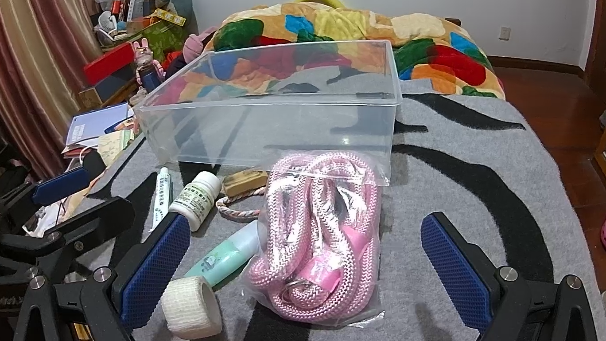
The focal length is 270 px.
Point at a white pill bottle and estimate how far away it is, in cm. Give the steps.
Pixel: (193, 203)
Opposite edges: (184, 187), (211, 209)
Size in the image = sqrt((211 - 184)^2 + (209 - 187)^2) = 35 px
True size ≈ 2.8 cm
Distance = focal length * true size / size in the image = 270 * 2.8 / 35 = 21.6 cm
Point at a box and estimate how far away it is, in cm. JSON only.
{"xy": [242, 107], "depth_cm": 21.9}
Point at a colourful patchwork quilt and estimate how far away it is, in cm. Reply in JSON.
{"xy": [432, 49], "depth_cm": 64.8}
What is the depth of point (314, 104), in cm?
20.1
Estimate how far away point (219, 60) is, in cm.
36.9
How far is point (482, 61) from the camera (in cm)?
64.2
